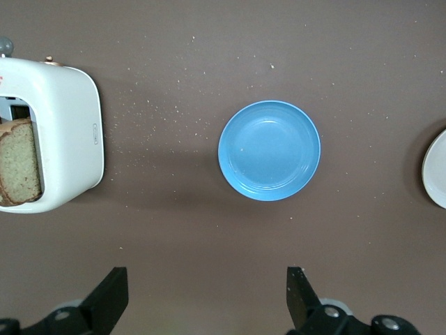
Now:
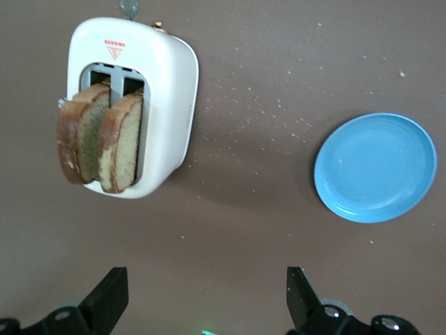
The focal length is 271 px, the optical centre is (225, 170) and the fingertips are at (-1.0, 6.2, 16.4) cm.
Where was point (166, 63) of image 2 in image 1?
[44, 88]
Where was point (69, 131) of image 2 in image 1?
out of view
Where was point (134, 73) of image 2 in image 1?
[18, 100]
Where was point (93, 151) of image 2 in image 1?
out of view
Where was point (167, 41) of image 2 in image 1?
[44, 69]
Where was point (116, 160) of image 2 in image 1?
[2, 174]
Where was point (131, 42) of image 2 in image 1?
[8, 74]
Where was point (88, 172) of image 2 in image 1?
out of view
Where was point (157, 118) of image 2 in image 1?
[46, 135]
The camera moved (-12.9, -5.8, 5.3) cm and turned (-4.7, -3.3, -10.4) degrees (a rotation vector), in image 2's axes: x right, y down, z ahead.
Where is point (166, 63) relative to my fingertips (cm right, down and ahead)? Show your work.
Match in image 1: (44, 88)
Lens distortion: small
Corrected for the turn = (44, 88) rotated by (4.7, 3.3, 10.4) degrees = (80, 36)
Disparity in x = 80 - 166 = -86 px
Pixels from centre = 80 - 225 = -145 px
Depth = (focal length * move right - pixels from centre * move ahead) / disparity = (271 * (-12.9) - (-145) * 5.3) / (-86) = (-3495.9 - (-768.5)) / (-86) = -2727.4 / (-86) = 31.7 cm
Right of the camera = (x - centre x) * depth / focal length = (166 - 225) * 31.7 / 271 = -6.9 cm
Down from the camera = (y - centre y) * depth / focal length = (63 - 170) * 31.7 / 271 = -12.5 cm
Offset = (right, down, depth) - fingertips = (-6.9, -12.5, 31.7) - (-1.0, 6.2, 16.4) = (-5.9, -18.7, 15.3) cm
Would closing now pinch that exact spot? no
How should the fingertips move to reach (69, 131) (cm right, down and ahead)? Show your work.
Match in image 1: out of view, so can't triangulate
Depth ~ 26.7 cm
Right of the camera = (x - centre x) * depth / focal length = (69 - 225) * 26.7 / 271 = -15.4 cm
Down from the camera = (y - centre y) * depth / focal length = (131 - 170) * 26.7 / 271 = -3.8 cm
Offset = (right, down, depth) - fingertips = (-15.4, -3.8, 26.7) - (-1.0, 6.2, 16.4) = (-14.4, -10.0, 10.3) cm
Would closing now pinch that exact spot? no
